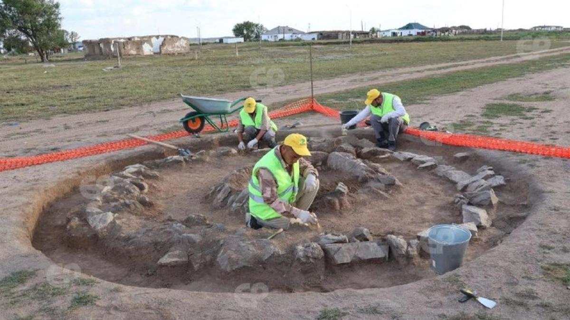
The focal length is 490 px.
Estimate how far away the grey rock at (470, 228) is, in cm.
492.2
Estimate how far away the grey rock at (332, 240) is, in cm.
459.0
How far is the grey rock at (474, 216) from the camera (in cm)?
527.3
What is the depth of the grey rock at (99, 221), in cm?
541.8
